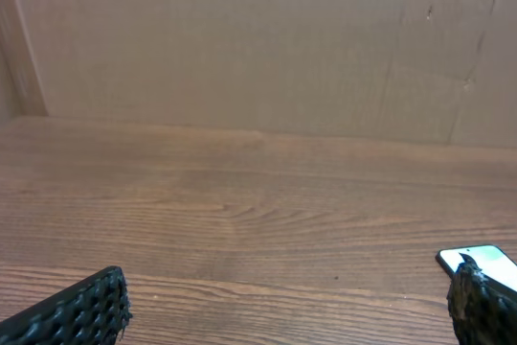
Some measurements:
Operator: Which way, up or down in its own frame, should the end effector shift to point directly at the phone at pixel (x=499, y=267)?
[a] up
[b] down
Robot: [b]
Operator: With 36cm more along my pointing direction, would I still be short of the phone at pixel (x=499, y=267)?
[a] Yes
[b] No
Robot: [b]
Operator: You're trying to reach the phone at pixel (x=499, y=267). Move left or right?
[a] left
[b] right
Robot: [b]
